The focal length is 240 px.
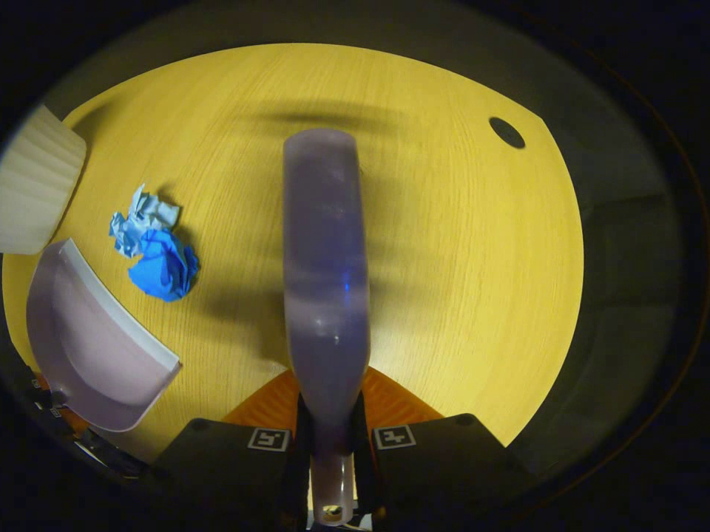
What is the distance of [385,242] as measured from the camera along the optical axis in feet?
0.505

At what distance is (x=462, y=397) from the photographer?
15.1cm

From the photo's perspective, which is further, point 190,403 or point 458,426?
point 190,403

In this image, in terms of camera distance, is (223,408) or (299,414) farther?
(223,408)

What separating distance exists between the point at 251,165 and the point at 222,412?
0.213 meters

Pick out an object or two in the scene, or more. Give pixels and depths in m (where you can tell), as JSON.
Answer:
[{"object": "lilac broom", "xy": [325, 266]}, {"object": "dustpan", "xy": [92, 347]}, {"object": "wads", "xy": [155, 250], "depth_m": 0.111}]

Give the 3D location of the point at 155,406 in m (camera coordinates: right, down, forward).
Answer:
(-0.160, 0.135, 0.108)

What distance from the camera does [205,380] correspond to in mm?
124

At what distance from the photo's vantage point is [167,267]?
111 mm

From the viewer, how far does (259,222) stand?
0.477 feet

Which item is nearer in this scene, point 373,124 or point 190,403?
point 190,403

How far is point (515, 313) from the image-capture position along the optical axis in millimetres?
164

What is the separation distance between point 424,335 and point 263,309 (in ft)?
0.360

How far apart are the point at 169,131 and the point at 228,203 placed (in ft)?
0.442

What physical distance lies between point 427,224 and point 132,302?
0.753 feet

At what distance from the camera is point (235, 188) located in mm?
145

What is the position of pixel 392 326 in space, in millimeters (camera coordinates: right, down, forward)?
(25, 45, 151)

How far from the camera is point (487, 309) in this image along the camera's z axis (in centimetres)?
16.0
